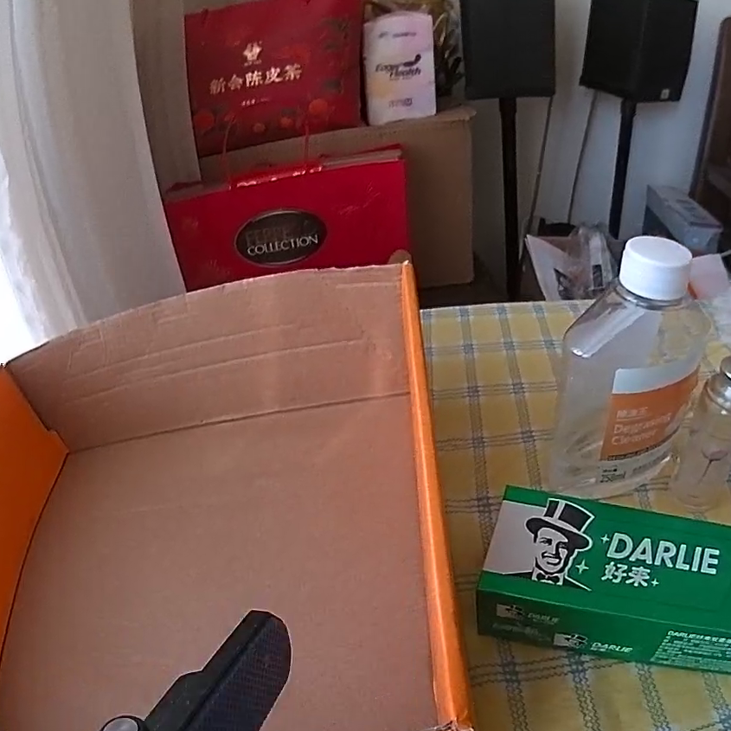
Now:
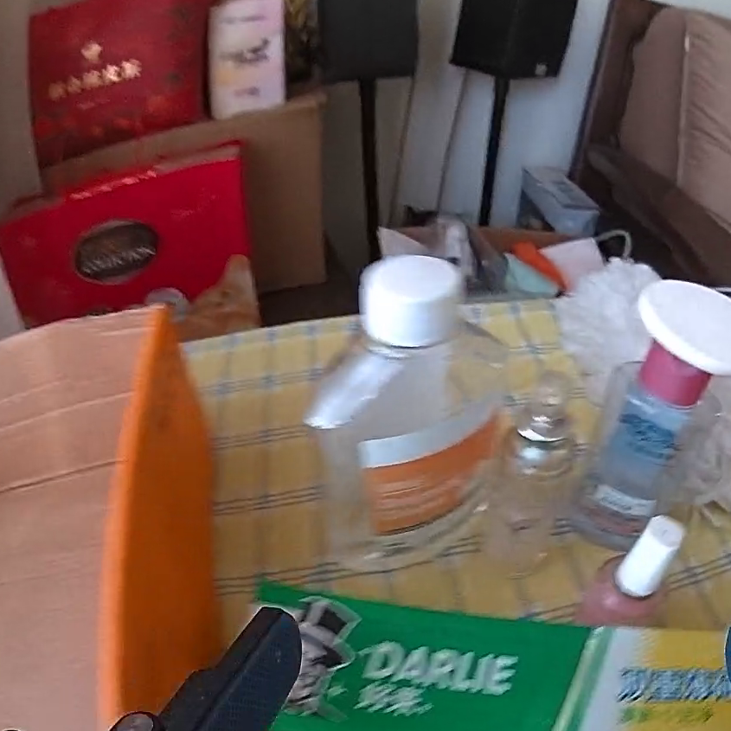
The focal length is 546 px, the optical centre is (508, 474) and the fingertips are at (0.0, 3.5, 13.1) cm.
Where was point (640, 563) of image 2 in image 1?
out of view
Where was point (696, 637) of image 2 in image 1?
out of view
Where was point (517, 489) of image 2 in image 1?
[714, 426]
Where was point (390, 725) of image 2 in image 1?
[627, 595]
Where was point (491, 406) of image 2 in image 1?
[697, 359]
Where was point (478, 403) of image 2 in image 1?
[693, 353]
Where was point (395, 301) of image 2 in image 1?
[644, 263]
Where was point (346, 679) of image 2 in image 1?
[587, 559]
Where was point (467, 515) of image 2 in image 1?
[662, 457]
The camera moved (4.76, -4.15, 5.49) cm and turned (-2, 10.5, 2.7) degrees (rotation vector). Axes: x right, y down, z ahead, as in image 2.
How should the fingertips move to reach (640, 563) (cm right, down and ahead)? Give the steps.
In image 1: out of view, so can't triangulate
Estimated depth ~ 19.3 cm
Right of the camera ~ 4.8 cm
Down from the camera ~ 3.3 cm
Offset = (right, down, depth) - fingertips = (4.8, 3.3, 19.3) - (0.0, 3.5, 13.1) = (4.8, -0.2, 6.2) cm
If I closed now, would that point be between the fingertips? no
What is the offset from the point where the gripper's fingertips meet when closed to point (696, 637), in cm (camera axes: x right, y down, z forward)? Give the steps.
In image 1: out of view, so can't triangulate
Estimated depth ~ 18.7 cm
Right of the camera ~ 7.0 cm
Down from the camera ~ 6.0 cm
Offset = (right, down, depth) - fingertips = (7.0, 6.0, 18.7) - (0.0, 3.5, 13.1) = (7.0, 2.5, 5.6) cm
If I closed now, would that point be between the fingertips? no
